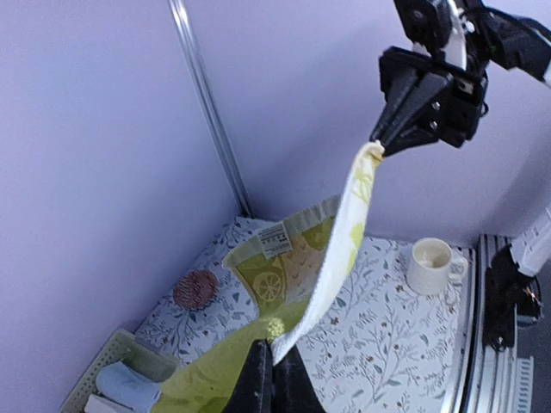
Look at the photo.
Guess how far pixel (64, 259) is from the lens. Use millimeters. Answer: 489 millimetres
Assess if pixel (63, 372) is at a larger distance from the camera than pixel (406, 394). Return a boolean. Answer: true
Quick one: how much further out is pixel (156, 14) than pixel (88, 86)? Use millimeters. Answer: 99 millimetres
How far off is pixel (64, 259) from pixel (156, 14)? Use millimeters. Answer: 612 millimetres
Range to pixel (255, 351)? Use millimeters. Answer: 82 millimetres
